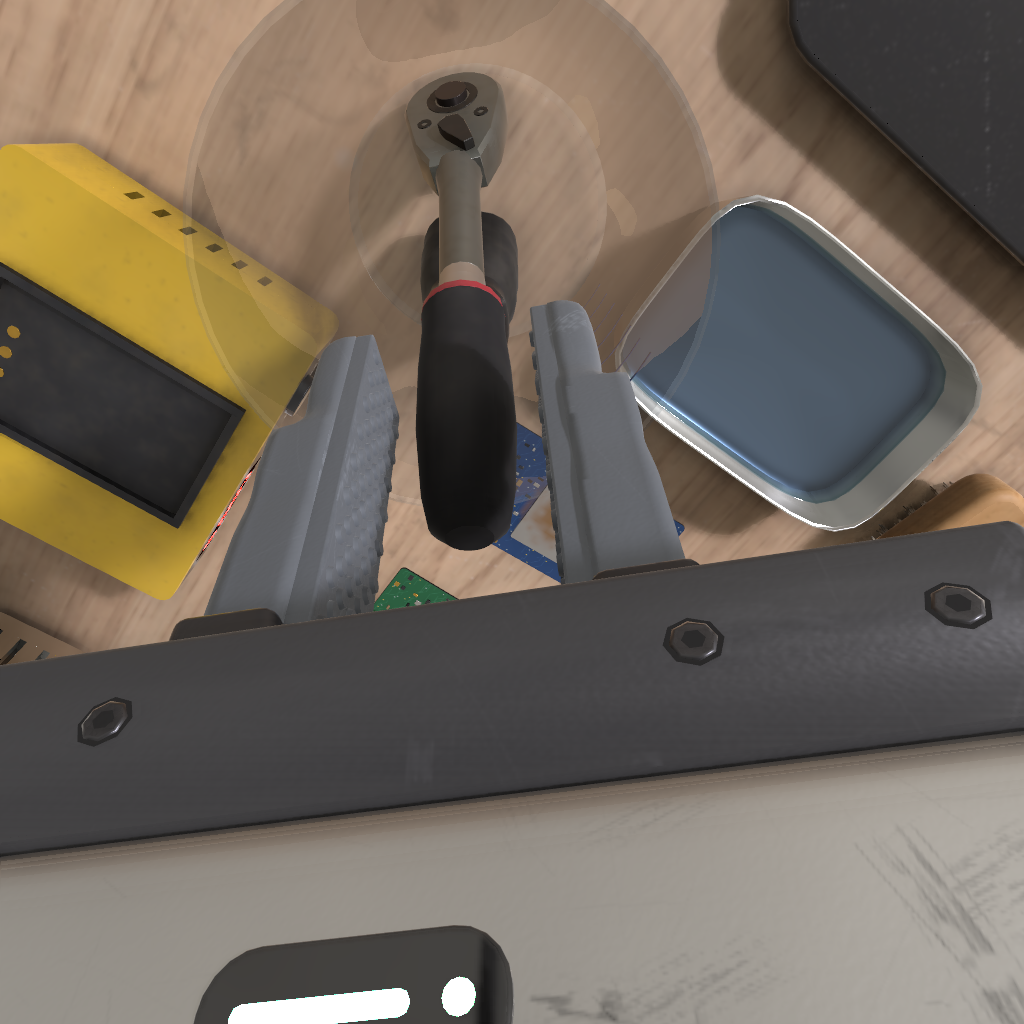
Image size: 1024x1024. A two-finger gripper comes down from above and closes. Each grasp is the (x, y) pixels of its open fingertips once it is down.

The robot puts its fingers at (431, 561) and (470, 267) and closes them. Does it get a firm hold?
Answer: Yes

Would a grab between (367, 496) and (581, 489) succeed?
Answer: Yes

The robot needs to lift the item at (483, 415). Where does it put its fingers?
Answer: [[371, 413], [565, 395]]

